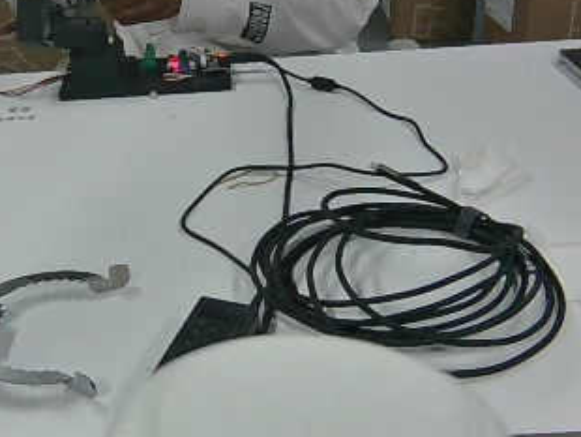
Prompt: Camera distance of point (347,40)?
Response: 131.0 centimeters

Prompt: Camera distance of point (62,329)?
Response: 63.6 centimeters

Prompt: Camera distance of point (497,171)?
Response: 80.5 centimeters

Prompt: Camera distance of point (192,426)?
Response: 11.5 centimeters

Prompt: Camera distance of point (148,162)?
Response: 84.4 centimeters

